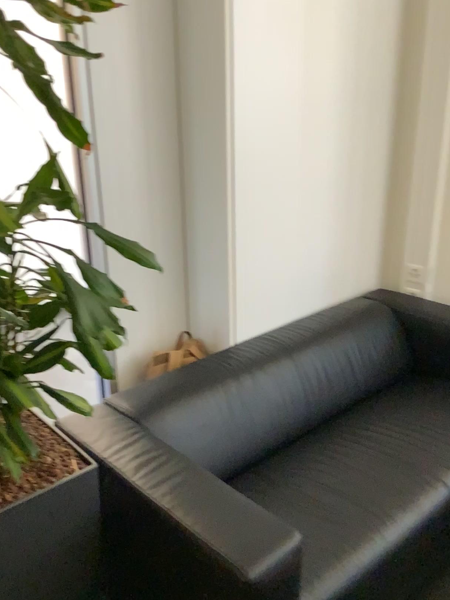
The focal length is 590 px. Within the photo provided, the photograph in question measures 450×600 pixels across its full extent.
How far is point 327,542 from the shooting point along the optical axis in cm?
161

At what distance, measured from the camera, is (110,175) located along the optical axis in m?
2.06

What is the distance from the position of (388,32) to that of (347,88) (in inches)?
14.9

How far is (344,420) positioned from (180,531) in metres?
1.04

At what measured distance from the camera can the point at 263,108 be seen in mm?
2186

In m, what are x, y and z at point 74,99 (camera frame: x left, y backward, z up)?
(0.49, -1.93, 0.65)

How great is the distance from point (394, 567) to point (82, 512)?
1009 mm

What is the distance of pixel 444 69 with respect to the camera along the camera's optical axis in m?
2.46

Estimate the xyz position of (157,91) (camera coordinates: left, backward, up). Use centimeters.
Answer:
(24, -214, 75)

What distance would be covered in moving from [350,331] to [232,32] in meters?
1.25

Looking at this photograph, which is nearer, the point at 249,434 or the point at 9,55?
the point at 9,55

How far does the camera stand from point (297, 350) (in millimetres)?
2313

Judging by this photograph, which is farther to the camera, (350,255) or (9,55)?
(350,255)

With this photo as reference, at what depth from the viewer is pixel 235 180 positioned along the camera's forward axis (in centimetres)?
217

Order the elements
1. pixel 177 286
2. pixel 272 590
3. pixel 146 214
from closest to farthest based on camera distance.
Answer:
pixel 272 590
pixel 146 214
pixel 177 286

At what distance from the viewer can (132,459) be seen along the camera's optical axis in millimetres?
1593

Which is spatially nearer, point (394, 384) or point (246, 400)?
point (246, 400)

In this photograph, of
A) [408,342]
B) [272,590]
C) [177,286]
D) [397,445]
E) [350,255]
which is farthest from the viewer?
[350,255]

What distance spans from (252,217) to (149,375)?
0.72 meters

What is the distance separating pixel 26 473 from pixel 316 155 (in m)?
1.72

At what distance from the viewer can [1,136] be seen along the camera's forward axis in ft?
12.4

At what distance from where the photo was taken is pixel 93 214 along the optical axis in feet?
6.66

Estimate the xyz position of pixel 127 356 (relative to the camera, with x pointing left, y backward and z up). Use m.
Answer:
(0.39, -2.34, -0.22)
